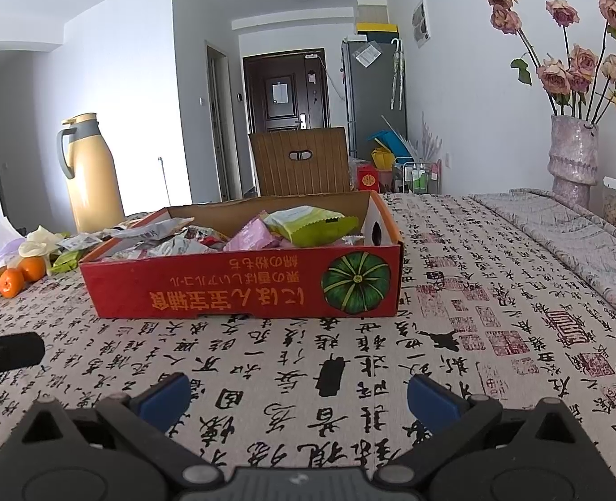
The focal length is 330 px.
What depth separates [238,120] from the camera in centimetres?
426.0

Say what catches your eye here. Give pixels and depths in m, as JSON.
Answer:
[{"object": "fridge", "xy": [373, 95], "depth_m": 2.898}]

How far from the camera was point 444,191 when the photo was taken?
2.008 metres

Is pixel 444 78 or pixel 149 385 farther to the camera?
pixel 444 78

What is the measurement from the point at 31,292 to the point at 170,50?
2812 millimetres

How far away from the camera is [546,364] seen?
0.206 metres

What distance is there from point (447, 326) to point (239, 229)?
347 millimetres

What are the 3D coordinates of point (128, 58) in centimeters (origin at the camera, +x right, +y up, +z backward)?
(-161.7, 185.5, -240.0)

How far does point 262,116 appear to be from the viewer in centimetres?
467.9

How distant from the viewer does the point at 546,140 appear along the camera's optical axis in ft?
2.746

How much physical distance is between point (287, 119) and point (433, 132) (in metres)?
3.009

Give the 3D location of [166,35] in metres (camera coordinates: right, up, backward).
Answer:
(-1.219, 1.976, -2.339)

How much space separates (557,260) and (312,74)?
479.4 cm

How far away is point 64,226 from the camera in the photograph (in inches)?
118.97

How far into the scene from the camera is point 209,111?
3.319 meters

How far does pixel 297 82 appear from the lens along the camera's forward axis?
14.693 ft

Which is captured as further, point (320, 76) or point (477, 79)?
point (320, 76)

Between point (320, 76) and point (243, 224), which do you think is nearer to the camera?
point (243, 224)
